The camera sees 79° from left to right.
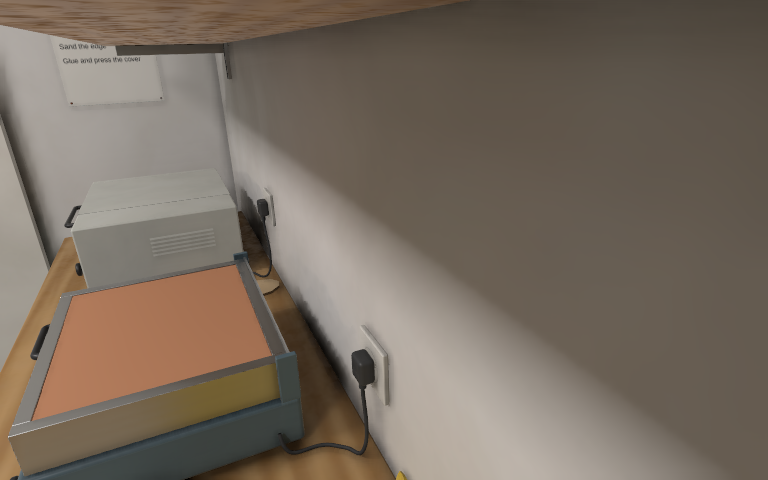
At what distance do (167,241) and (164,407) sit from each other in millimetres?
659

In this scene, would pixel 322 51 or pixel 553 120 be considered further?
pixel 322 51

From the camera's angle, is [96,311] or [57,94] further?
[57,94]

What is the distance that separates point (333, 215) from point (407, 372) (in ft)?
0.914

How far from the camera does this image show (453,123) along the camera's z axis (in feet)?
1.246

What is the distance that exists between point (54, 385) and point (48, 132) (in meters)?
1.304

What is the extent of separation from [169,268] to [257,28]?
0.816 meters

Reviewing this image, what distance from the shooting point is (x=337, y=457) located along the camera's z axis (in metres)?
0.712

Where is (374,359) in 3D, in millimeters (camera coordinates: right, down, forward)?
(-13, 164, 644)

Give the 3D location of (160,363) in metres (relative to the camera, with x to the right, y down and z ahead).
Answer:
(-0.327, 0.181, 0.685)

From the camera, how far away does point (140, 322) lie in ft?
2.598

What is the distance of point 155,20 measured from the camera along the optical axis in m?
0.411

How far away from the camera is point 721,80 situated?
0.636 feet

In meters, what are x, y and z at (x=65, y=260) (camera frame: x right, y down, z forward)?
(-0.974, 0.063, 1.432)

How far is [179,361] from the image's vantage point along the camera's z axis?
688 mm

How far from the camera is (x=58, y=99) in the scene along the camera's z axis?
1577mm

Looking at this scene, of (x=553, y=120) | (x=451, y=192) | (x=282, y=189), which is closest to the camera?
(x=553, y=120)

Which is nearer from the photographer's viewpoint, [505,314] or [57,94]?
[505,314]

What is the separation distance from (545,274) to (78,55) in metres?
1.794

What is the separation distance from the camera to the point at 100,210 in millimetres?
1231

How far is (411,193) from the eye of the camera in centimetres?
47.1

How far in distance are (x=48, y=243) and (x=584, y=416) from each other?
76.83 inches

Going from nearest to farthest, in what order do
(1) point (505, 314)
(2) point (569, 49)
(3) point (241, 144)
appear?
1. (2) point (569, 49)
2. (1) point (505, 314)
3. (3) point (241, 144)
